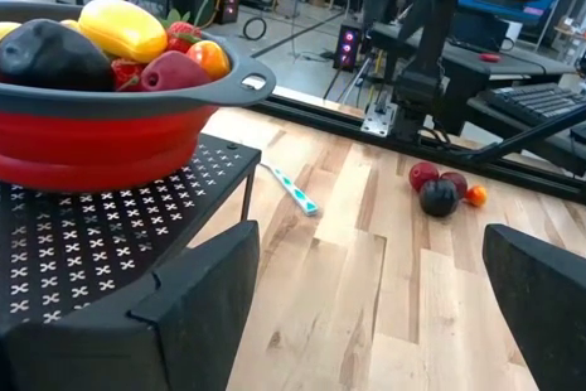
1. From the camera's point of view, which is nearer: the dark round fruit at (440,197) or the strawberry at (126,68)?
the strawberry
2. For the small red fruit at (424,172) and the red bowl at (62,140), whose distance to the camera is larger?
the small red fruit
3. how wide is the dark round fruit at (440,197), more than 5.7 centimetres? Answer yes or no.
no
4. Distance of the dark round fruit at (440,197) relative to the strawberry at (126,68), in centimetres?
roughly 34.9 centimetres
